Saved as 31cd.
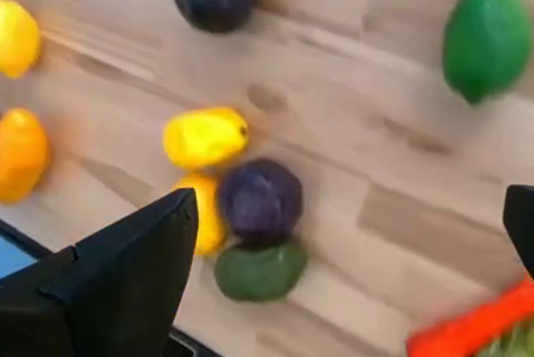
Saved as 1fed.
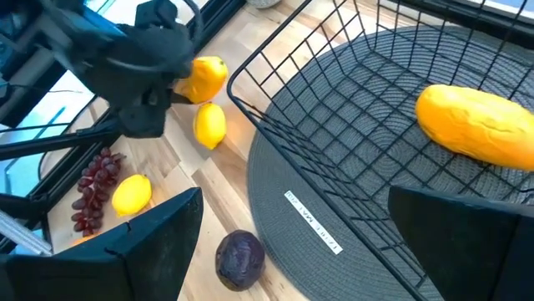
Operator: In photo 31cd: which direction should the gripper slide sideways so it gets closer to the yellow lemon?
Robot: left
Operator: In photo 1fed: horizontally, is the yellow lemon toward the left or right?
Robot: left
